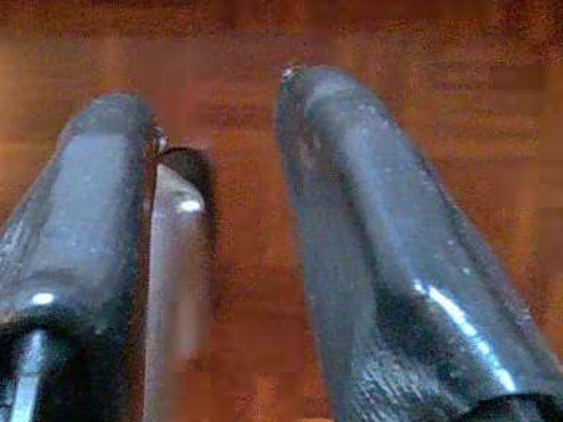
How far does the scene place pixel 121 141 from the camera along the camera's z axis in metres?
0.071

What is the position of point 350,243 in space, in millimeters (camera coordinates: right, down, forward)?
(7, 4, 66)

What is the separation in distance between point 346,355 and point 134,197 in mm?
30

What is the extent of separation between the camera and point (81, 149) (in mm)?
69

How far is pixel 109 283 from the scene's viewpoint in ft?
0.189

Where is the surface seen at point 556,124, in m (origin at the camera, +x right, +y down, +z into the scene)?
(0.309, -0.099, 0.700)

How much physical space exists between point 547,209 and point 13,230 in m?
0.733

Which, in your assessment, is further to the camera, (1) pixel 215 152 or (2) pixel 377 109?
(1) pixel 215 152

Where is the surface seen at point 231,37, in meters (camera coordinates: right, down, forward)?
(-0.056, -0.190, 0.630)

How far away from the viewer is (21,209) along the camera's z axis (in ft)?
0.209

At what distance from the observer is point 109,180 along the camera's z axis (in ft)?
0.212

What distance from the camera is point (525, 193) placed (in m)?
0.710

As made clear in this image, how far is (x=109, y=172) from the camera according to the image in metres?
0.066

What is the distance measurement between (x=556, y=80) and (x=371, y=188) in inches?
27.92

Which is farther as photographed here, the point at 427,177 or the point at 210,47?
the point at 210,47

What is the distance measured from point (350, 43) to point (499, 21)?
0.169 meters

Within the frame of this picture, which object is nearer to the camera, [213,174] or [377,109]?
[377,109]

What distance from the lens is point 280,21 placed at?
2.086 feet

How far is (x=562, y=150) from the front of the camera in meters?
0.706

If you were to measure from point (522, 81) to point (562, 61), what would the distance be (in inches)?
1.94
